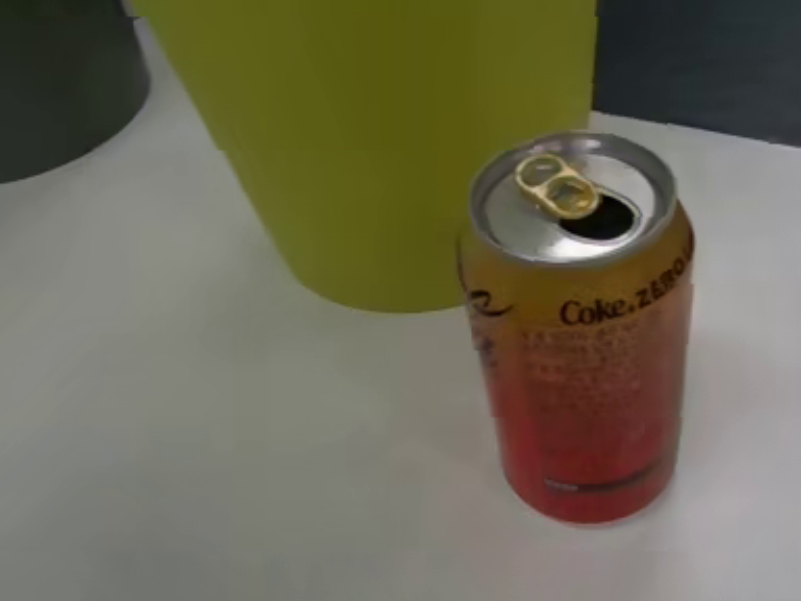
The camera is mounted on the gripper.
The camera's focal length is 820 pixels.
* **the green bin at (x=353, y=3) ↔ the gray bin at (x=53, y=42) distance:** 30 cm
